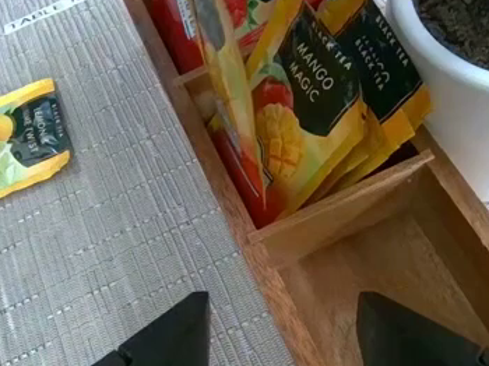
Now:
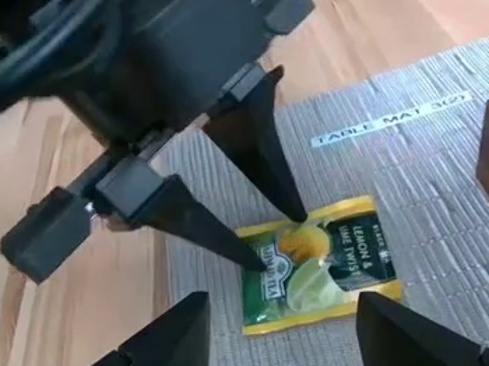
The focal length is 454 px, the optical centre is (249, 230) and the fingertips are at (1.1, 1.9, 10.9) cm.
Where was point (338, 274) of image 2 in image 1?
[19, 152]
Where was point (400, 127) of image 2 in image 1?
[87, 4]
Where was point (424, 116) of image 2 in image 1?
out of view
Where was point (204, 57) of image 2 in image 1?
out of view
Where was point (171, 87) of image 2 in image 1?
out of view
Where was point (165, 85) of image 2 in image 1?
out of view
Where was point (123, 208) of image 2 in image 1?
out of view
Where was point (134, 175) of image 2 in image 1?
out of view
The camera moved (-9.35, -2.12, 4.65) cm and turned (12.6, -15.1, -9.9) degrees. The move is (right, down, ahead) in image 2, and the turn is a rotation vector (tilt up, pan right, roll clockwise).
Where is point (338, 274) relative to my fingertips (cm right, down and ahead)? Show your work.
Same point in image 1: (19, 152)
Lens distortion: small
With the camera's turn undone = (19, 152) rotated by (-12.6, 15.1, 9.9) degrees = (164, 230)
Disparity in x = 164 - 338 = -174 px
Pixels from centre = 164 - 249 = -85 px
Depth = (focal length * move right - pixels from centre * move ahead) / disparity = (454 * (-9.35) - (-85) * 4.65) / (-174) = (-4244.9 - (-395.25)) / (-174) = -3849.65 / (-174) = 22.1 cm
Right of the camera = (x - centre x) * depth / focal length = (338 - 249) * 22.1 / 454 = 4.3 cm
Down from the camera = (y - centre y) * depth / focal length = (274 - 230) * 22.1 / 454 = 2.1 cm
Offset = (right, down, depth) - fingertips = (4.3, 2.1, 22.1) - (1.1, 1.9, 10.9) = (3.2, 0.2, 11.2) cm
Between the fingers? no
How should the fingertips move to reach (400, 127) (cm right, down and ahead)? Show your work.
Same point in image 1: (87, 4)
Lens distortion: small
With the camera's turn undone = (87, 4) rotated by (-12.6, 15.1, 9.9) degrees = (248, 113)
Disparity in x = 248 - 400 = -152 px
Pixels from centre = 248 - 249 = -1 px
Depth = (focal length * move right - pixels from centre * move ahead) / disparity = (454 * (-9.35) - (-1) * 4.65) / (-152) = (-4244.9 - (-4.65)) / (-152) = -4240.25 / (-152) = 27.9 cm
Right of the camera = (x - centre x) * depth / focal length = (400 - 249) * 27.9 / 454 = 9.3 cm
Down from the camera = (y - centre y) * depth / focal length = (127 - 230) * 27.9 / 454 = -6.3 cm
Offset = (right, down, depth) - fingertips = (9.3, -6.3, 27.9) - (1.1, 1.9, 10.9) = (8.2, -8.2, 17.0) cm
Between the fingers? no
